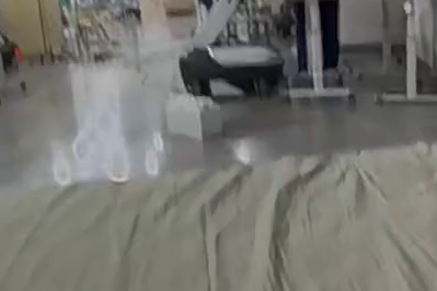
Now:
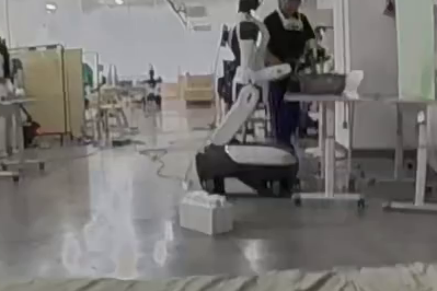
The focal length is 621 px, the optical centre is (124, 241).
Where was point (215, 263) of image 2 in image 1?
[206, 161]
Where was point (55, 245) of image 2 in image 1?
[44, 163]
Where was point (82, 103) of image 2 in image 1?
[60, 21]
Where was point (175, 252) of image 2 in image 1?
[166, 159]
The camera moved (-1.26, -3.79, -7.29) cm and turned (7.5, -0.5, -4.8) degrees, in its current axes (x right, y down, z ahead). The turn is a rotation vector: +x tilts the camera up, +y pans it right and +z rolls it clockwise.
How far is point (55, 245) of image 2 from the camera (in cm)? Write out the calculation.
Match in image 1: (44, 163)
Lens distortion: small
Without the rotation = (44, 163) rotated by (-7.5, 0.5, 4.8) degrees = (54, 239)
Disparity in y = 239 − 245 = -6 px, too small to triangulate
Estimated depth ≈ 343.9 cm
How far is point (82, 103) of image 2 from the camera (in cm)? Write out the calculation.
Match in image 1: (60, 21)
Lens distortion: too large to triangulate
Estimated depth ≈ 698.6 cm
